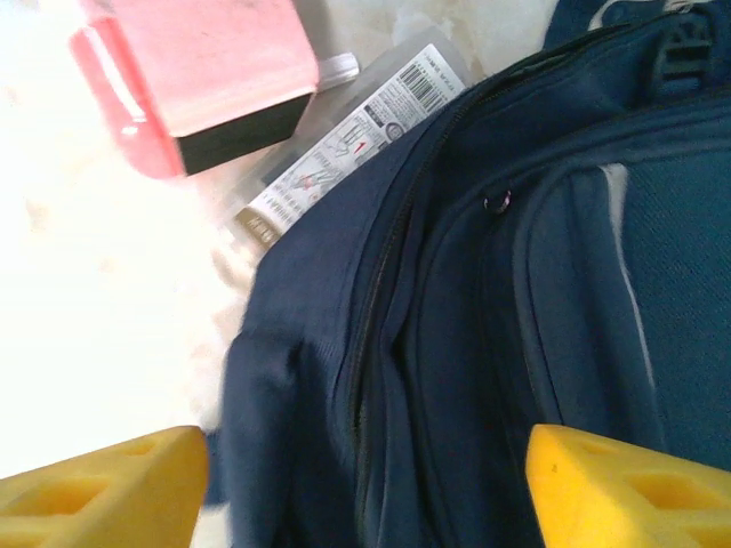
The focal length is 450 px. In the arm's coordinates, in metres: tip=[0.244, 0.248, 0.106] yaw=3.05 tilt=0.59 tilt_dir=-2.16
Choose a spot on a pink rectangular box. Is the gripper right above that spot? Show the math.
Pink rectangular box: pixel (194, 80)
Where the gripper would land: (331, 412)
Gap right in the picture ≈ -0.038 m
Gap up in the picture ≈ 0.092 m
Picture right, in the arm's axes = (cos(yaw), sin(yaw)) = (cos(3.05), sin(3.05)) = (-0.996, 0.091)
Picture up, in the arm's axes = (-sin(yaw), cos(yaw)) = (-0.091, -0.996)
Move = gap right * picture right + gap up * picture up = -0.038 * (-0.996, 0.091) + 0.092 * (-0.091, -0.996) = (0.029, -0.095) m
New position = tip + move = (0.244, 0.248) + (0.029, -0.095) = (0.273, 0.153) m
Length of the move = sqrt(0.029^2 + (-0.095)^2) = 0.099 m
Lined up (within 0.02 m)? 0.099 >= 0.02, so no
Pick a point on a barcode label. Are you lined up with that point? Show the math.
Barcode label: pixel (343, 148)
Where the gripper would land: (331, 412)
Gap right in the picture ≈ 0.015 m
Gap up in the picture ≈ 0.090 m
Picture right, in the arm's axes = (cos(yaw), sin(yaw)) = (cos(3.05), sin(3.05)) = (-0.996, 0.091)
Picture up, in the arm's axes = (-sin(yaw), cos(yaw)) = (-0.091, -0.996)
Move = gap right * picture right + gap up * picture up = 0.015 * (-0.996, 0.091) + 0.090 * (-0.091, -0.996) = (-0.023, -0.088) m
New position = tip + move = (0.244, 0.248) + (-0.023, -0.088) = (0.221, 0.160) m
Length of the move = sqrt((-0.023)^2 + (-0.088)^2) = 0.091 m
Lined up (within 0.02 m)? 0.091 >= 0.02, so no
